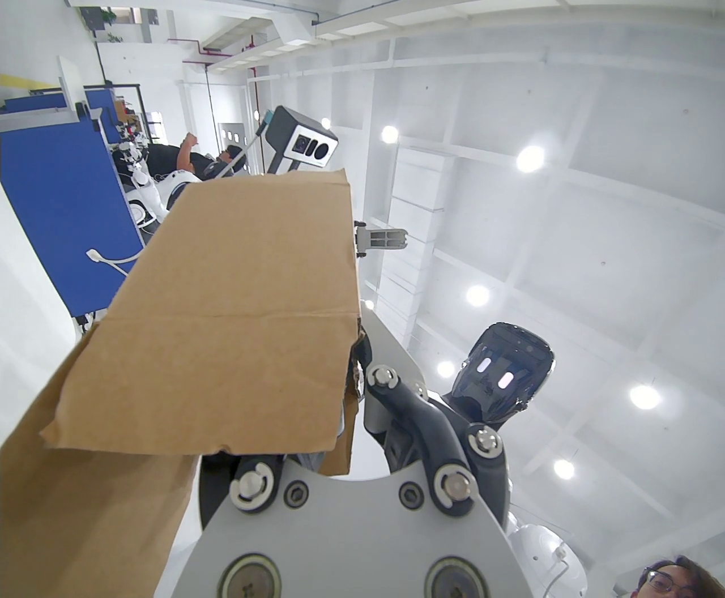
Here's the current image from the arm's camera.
Question: Tell me if the carton near (238, 294) is beyond 0.05m from the camera.
[A] Yes
[B] No
Answer: A

Question: How far away does the spot at (425, 29) sit from the point where this was shot?
[A] 7.4m
[B] 2.3m
[C] 4.2m
Answer: C

Question: How much farther from the viewer is the spot at (217, 80) than the spot at (512, 310)?
[A] 3.9m
[B] 2.3m
Answer: B

Question: Please report the distance between the lens and the spot at (302, 78).
[A] 1.7m
[B] 12.9m
[C] 3.3m
[D] 6.5m
Answer: D

Question: Depth comparison between the spot at (601, 176) and the spot at (152, 326): which is farther?
[A] the spot at (152, 326)
[B] the spot at (601, 176)
Answer: B

